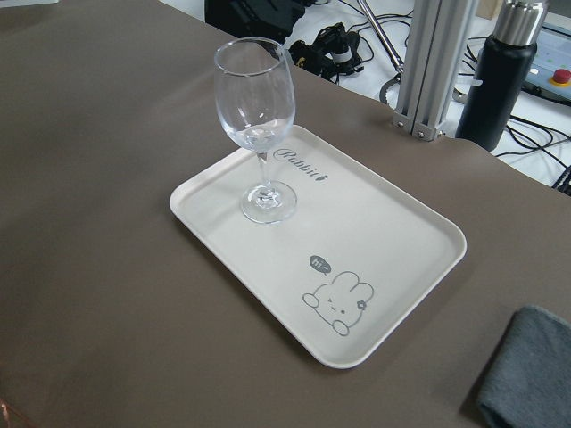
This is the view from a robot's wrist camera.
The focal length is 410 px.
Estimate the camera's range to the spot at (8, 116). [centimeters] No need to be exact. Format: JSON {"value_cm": 67}
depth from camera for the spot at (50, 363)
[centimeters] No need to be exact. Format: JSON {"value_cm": 40}
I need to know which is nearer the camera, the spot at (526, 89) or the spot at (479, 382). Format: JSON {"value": "spot at (479, 382)"}
